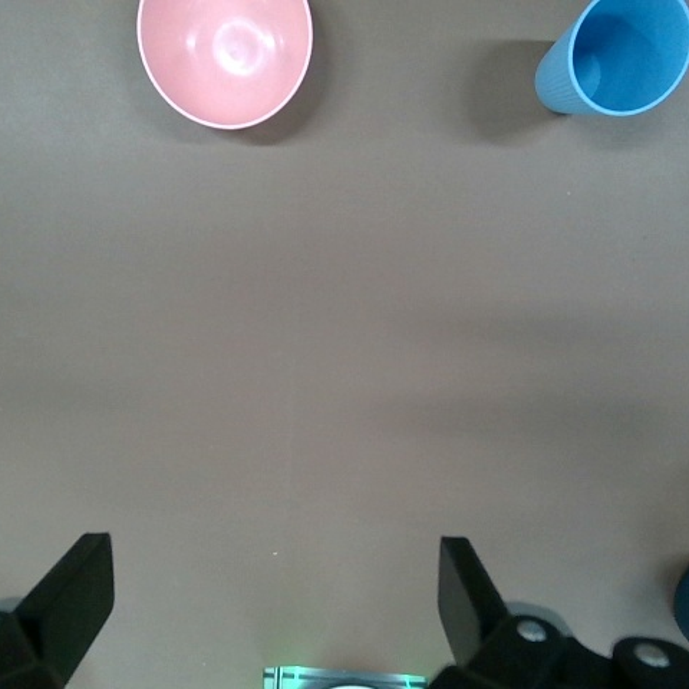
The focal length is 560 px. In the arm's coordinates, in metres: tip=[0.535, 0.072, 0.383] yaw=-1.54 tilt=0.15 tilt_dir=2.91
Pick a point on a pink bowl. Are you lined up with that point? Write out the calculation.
Pink bowl: at (226, 61)
Spot straight below the gripper: (318, 306)
Error right in the picture ≈ -0.075 m
Error up in the picture ≈ 0.214 m
Picture right, in the arm's axes = (cos(yaw), sin(yaw)) = (cos(-1.54), sin(-1.54)) = (0.031, -1.000)
Picture up, in the arm's axes = (-sin(yaw), cos(yaw)) = (1.000, 0.031)
Move = error right · picture right + error up · picture up = -0.075 · (0.031, -1.000) + 0.214 · (1.000, 0.031) = (0.212, 0.082) m
Goal = tip + move = (0.535, 0.072) + (0.212, 0.082) = (0.747, 0.154) m
Distance to move = √(0.212² + 0.082²) = 0.227 m
Lined up (within 0.02 m)? 0.227 ≥ 0.02, so no
